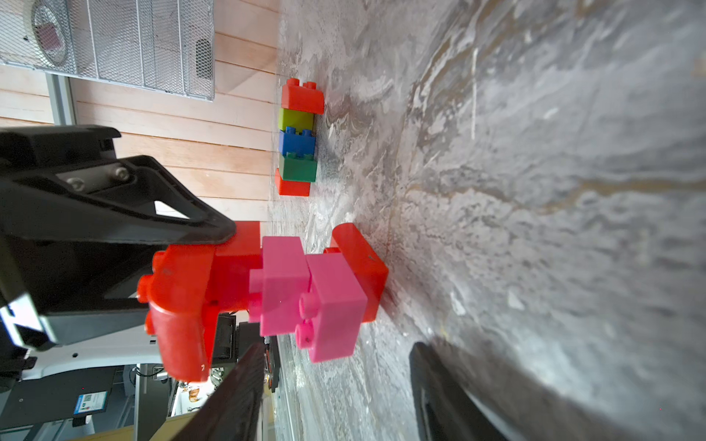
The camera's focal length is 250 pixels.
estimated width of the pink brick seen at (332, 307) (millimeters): 26
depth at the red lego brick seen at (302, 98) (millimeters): 218
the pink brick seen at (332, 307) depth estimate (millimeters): 96
